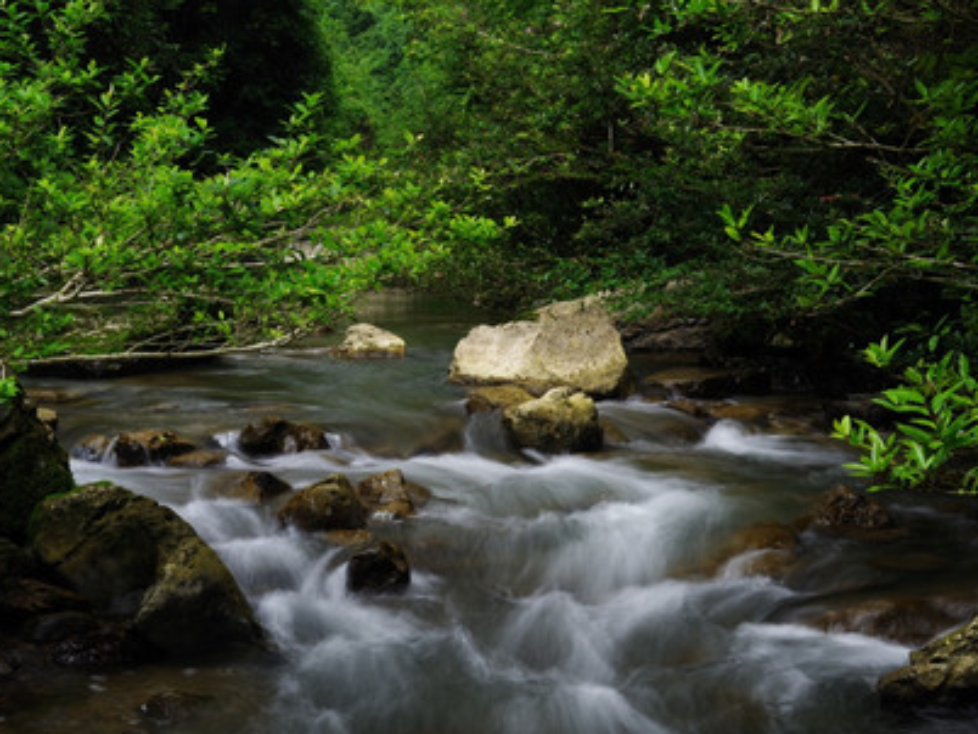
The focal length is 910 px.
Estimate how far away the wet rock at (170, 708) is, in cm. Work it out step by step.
Endpoints: (137, 711), (212, 700)
True size ≈ 38.9 cm
Apparent size = √((212 - 137)² + (711 - 700)²) = 76 px
Depth = focal length × true size / apparent size = 910 × 38.9 / 76 = 465.8 cm
